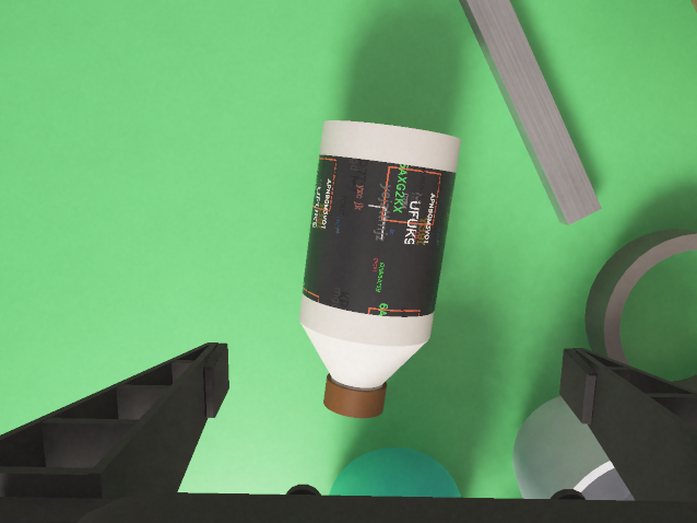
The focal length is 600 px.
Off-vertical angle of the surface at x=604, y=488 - 90 degrees
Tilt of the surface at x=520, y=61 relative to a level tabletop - 0 degrees
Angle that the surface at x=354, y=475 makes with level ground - 88 degrees
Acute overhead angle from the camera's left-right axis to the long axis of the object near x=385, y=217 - 82 degrees
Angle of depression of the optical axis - 82 degrees
